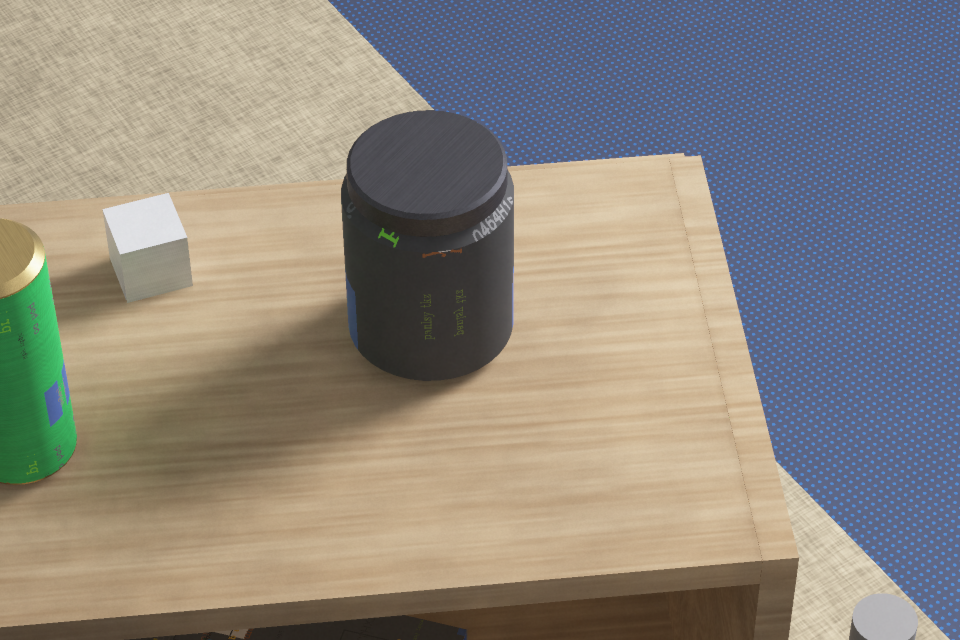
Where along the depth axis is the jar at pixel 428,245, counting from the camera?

Roughly 123cm.

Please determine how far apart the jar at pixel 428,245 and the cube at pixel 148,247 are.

They're about 17cm apart.

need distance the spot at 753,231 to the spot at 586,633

Estimated: 149cm.

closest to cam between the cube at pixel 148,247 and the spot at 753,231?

Going with the cube at pixel 148,247.

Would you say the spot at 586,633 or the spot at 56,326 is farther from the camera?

I'd go with the spot at 586,633.

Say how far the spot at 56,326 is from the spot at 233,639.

36cm or so.

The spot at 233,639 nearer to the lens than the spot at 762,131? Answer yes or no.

yes

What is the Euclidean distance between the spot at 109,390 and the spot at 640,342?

Roughly 27cm in a straight line.

